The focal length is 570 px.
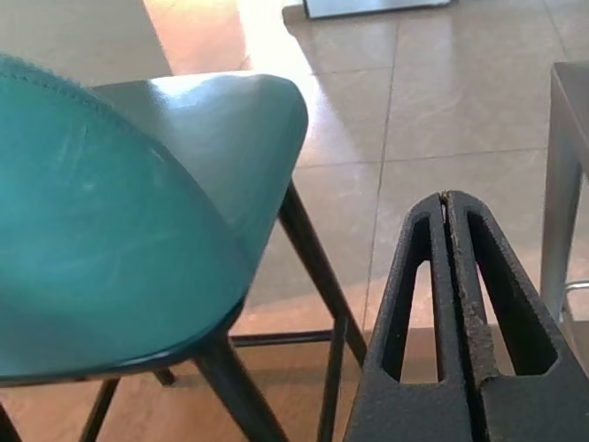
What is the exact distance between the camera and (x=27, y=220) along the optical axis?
1.138 feet

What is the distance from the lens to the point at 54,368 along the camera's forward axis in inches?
18.50

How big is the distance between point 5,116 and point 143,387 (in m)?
0.968

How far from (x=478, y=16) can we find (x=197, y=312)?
2.082 meters

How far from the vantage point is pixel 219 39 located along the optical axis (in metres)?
2.535

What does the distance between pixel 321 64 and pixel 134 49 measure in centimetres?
92.8

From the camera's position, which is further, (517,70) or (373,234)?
(517,70)

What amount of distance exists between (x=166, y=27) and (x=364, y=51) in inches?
42.56

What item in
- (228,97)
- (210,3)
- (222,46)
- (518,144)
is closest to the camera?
(228,97)

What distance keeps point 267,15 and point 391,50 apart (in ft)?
2.579

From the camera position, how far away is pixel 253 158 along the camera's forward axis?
56.2cm

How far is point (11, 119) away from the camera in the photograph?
0.304 metres

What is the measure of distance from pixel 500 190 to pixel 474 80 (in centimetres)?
59.6

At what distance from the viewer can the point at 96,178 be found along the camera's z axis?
0.348 meters

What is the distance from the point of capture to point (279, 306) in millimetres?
1253

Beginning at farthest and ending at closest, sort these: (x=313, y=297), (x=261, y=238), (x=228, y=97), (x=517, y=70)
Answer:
(x=517, y=70) → (x=313, y=297) → (x=228, y=97) → (x=261, y=238)

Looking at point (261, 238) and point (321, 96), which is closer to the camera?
point (261, 238)

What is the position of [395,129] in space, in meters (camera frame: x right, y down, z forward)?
(0.307, -0.276, 1.697)

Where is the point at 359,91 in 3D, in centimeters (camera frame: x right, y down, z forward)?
(22.2, -43.8, 192.1)

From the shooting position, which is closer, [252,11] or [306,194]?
[306,194]

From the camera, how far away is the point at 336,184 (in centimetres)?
155.6

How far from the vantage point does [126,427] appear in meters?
1.117

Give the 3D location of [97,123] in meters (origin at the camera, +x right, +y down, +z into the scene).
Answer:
(-0.105, -0.053, 0.335)
